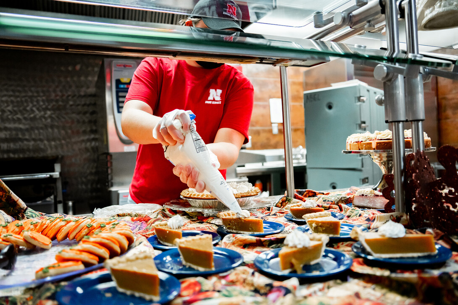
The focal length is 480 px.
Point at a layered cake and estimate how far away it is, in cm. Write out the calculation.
Location: (380, 140)
Opposite edges: (346, 142), (430, 138)
Apparent size = √((430 - 346)² + (142 - 138)²) = 84 px
Real size ≈ 29.1 cm
Depth = focal length · real size / apparent size = 480 · 29.1 / 84 = 166.3 cm
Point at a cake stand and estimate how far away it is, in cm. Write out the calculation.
Location: (383, 162)
Opposite edges: (342, 152), (434, 150)
Apparent size = √((434 - 342)² + (152 - 150)²) = 92 px
Real size ≈ 28.3 cm
Depth = focal length · real size / apparent size = 480 · 28.3 / 92 = 147.7 cm
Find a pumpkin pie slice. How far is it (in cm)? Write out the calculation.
Location: (396, 244)
Opposite edges: (356, 238), (436, 248)
Apparent size = √((436 - 356)² + (248 - 238)²) = 81 px
Real size ≈ 14.9 cm
Depth = focal length · real size / apparent size = 480 · 14.9 / 81 = 88.3 cm
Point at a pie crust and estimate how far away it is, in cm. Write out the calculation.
Location: (210, 196)
Opposite edges: (182, 194), (259, 193)
Apparent size = √((259 - 182)² + (194 - 193)²) = 77 px
Real size ≈ 21.9 cm
Depth = focal length · real size / apparent size = 480 · 21.9 / 77 = 136.5 cm
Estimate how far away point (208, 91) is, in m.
1.72
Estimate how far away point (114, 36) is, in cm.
85.8
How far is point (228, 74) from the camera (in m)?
1.77
